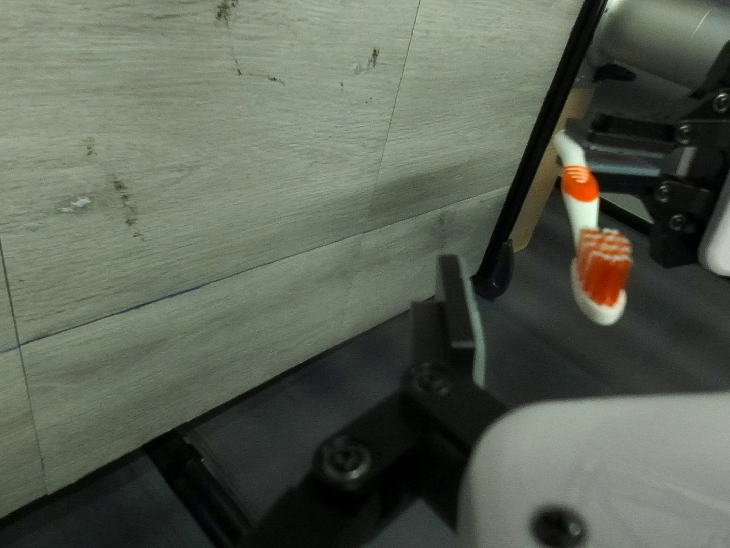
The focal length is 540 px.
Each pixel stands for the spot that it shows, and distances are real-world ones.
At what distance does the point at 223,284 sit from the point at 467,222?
366 millimetres

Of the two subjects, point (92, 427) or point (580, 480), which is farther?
point (92, 427)

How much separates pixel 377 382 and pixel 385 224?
0.23m

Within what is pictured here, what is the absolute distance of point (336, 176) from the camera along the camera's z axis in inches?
18.84

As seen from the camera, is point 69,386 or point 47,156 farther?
point 69,386

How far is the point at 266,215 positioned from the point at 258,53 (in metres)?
0.13

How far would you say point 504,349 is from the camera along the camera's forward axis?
766 mm

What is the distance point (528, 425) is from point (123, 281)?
359mm

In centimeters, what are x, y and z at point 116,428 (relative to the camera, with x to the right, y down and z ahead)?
(-20.0, 12.5, 45.9)

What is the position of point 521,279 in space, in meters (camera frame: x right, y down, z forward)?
(0.257, 0.010, 0.882)

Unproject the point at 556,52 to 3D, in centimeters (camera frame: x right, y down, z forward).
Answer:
(22.8, -26.4, 63.4)

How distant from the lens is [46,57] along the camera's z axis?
0.28m

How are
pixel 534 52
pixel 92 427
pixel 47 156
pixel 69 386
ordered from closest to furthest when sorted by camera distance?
pixel 47 156 < pixel 69 386 < pixel 92 427 < pixel 534 52

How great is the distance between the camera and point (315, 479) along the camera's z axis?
0.10m

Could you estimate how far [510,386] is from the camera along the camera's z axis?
71.7 centimetres

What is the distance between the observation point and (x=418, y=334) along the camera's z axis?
0.419 feet

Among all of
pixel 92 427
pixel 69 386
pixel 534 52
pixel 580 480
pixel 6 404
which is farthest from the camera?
pixel 534 52

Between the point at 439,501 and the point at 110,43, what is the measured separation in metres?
0.29

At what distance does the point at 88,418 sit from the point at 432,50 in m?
0.41

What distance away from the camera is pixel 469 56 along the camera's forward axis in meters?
0.52

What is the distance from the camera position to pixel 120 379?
433 mm

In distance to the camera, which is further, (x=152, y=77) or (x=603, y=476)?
(x=152, y=77)

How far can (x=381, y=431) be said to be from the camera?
0.10m
